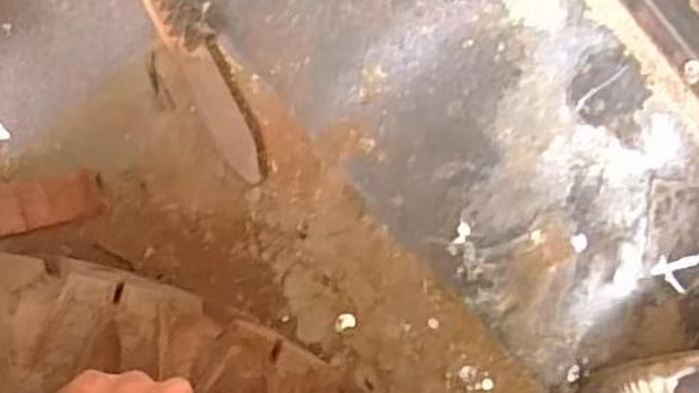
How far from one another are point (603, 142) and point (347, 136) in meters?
0.232

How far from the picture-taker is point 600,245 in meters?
0.762

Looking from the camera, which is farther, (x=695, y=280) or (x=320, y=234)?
(x=695, y=280)

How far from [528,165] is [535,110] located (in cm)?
4.9

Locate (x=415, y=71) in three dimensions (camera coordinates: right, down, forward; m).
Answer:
(0.051, -0.106, 0.737)

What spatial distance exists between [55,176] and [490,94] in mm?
384

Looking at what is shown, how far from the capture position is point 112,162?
63.8 cm

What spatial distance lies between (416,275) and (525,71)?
0.209m

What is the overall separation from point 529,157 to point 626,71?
0.124 m

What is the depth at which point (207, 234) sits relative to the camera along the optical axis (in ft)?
2.120

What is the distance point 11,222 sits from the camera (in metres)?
0.597

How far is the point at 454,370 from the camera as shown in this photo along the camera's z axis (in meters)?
0.700

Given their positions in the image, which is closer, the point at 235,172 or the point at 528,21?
the point at 235,172

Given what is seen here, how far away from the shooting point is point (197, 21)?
631 mm

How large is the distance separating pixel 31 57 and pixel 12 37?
0.022 meters

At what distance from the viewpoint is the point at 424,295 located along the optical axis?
70.0 centimetres

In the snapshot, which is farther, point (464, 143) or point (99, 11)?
point (464, 143)

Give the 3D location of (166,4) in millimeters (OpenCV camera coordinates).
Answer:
(-148, -153, 641)

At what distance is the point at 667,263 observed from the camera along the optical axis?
777 millimetres

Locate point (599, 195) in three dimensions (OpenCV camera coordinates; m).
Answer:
(0.210, 0.003, 0.770)

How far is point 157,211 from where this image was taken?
0.635 m
